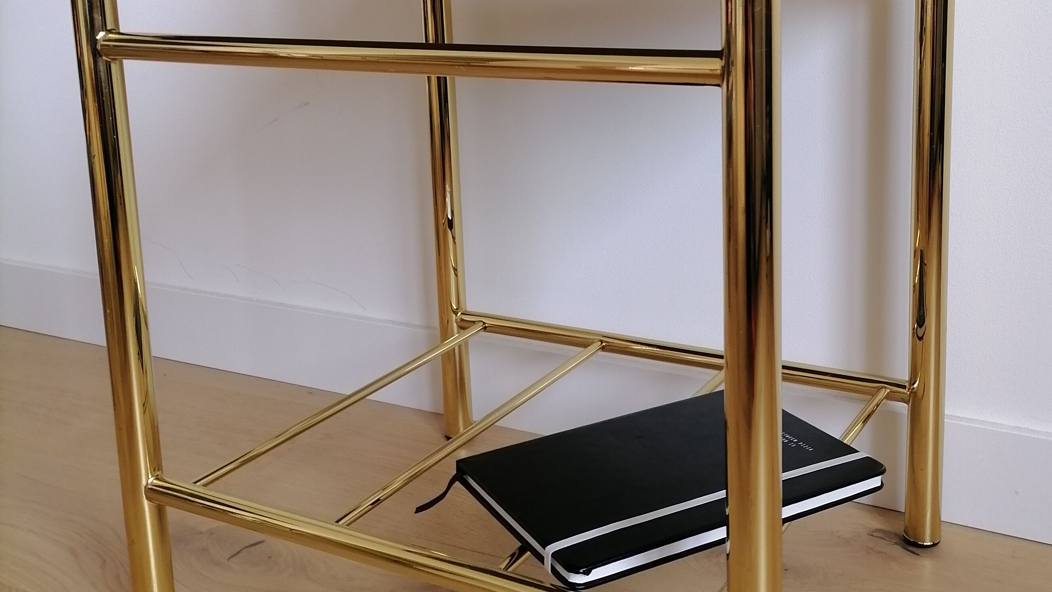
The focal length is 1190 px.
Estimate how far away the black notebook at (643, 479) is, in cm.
71.0
